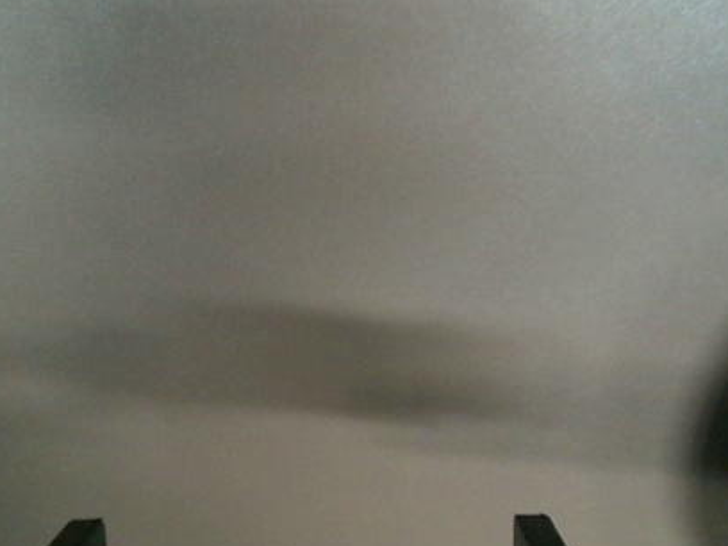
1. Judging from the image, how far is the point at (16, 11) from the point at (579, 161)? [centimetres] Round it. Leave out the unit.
16
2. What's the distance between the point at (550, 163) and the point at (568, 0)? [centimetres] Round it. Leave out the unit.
4
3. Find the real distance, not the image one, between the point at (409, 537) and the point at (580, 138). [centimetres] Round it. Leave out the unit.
14
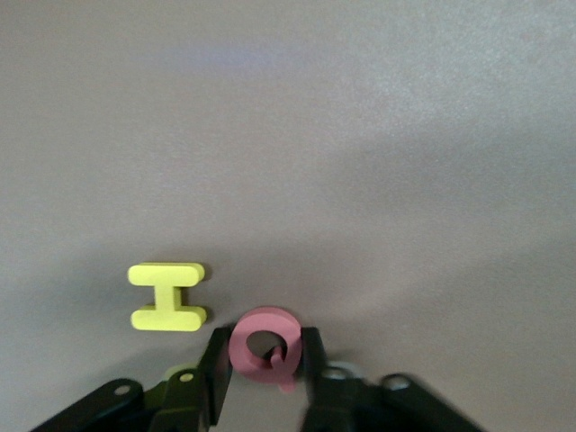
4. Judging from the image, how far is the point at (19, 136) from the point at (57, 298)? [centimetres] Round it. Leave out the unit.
8
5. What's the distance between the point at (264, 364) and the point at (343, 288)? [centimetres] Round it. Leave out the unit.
5
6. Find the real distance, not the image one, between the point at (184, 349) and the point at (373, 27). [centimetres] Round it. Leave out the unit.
16
